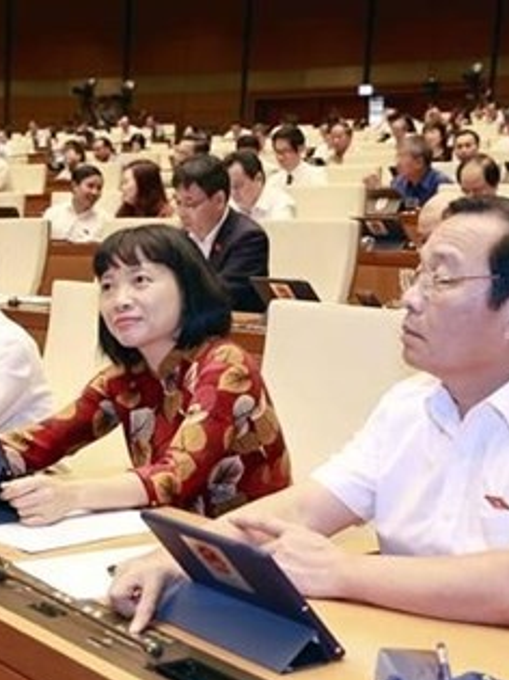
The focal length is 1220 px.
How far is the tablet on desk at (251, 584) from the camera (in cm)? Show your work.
Edge pixels: (141, 513), (341, 656)
Actual size ≈ 24.3 cm
Size in pixels = √((341 − 141)² + (656 − 513)²) = 246 px
Distance = focal length × actual size ÷ size in pixels = 1220 × 24.3 ÷ 246 = 120.5 cm
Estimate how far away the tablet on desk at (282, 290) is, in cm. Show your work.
Edge pixels: (256, 290), (315, 290)
Actual size ≈ 15.3 cm
Size in pixels = 315 − 256 = 59 px
Distance = focal length × actual size ÷ size in pixels = 1220 × 15.3 ÷ 59 = 316.4 cm
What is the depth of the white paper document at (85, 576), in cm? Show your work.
Edge pixels: (17, 564), (155, 547)
Actual size ≈ 17.2 cm
Size in pixels = √((155 − 17)² + (564 − 547)²) = 139 px
Distance = focal length × actual size ÷ size in pixels = 1220 × 17.2 ÷ 139 = 151.0 cm
